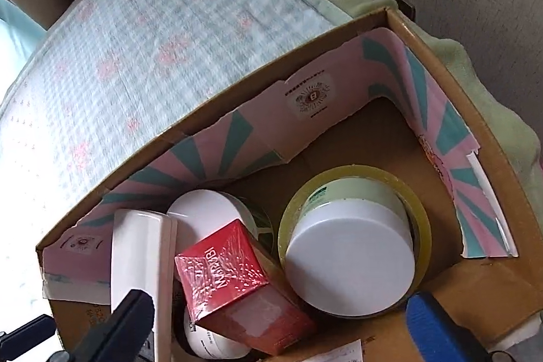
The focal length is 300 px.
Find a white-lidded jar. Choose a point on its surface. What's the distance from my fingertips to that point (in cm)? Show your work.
Where the fingertips would meet: pixel (279, 293), depth ≈ 12.9 cm
White-lidded jar: pixel (349, 262), depth ≈ 14.5 cm
Forward = object depth - fingertip depth = 14.5 - 12.9 = 1.6 cm
Right of the fingertips ≈ 3.5 cm
Down from the fingertips ≈ -1.1 cm
Distance = sqrt(forward^2 + right^2 + down^2) = sqrt(1.6^2 + 3.5^2 + (-1.1)^2) = 4.0 cm
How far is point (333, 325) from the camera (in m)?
0.20
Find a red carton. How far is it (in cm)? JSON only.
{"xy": [237, 291], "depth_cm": 13.5}
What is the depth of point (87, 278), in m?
0.23
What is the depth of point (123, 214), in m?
0.20
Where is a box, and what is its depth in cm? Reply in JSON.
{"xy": [363, 94], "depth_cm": 19.4}
